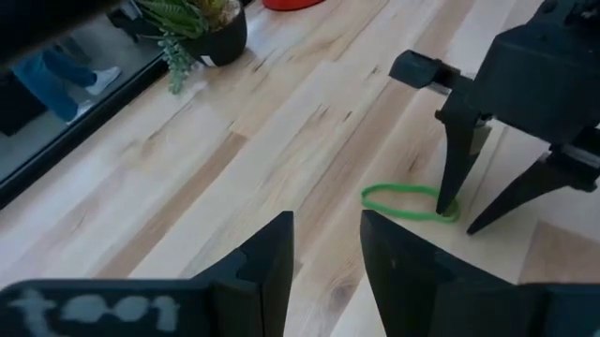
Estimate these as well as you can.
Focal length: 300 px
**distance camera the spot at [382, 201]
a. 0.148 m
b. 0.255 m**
b.

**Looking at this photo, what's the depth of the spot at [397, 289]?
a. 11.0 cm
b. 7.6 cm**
b.

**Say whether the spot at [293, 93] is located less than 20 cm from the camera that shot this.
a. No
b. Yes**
a.

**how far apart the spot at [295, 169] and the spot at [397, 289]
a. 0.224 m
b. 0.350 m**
a.

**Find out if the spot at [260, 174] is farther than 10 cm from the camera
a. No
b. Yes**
b.

